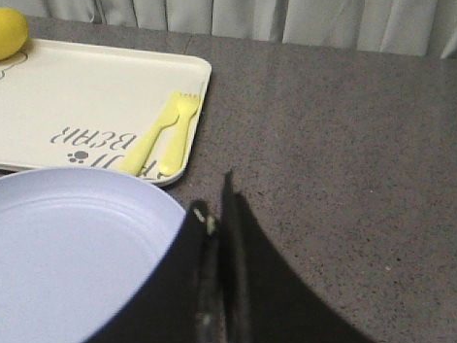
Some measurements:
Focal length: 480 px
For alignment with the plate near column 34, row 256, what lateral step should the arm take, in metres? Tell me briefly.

Just about 0.139 m to the left.

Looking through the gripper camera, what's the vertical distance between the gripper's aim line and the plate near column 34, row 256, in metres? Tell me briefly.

You need 0.167 m down.

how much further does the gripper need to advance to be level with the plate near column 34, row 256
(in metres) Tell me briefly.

About 0.206 m.

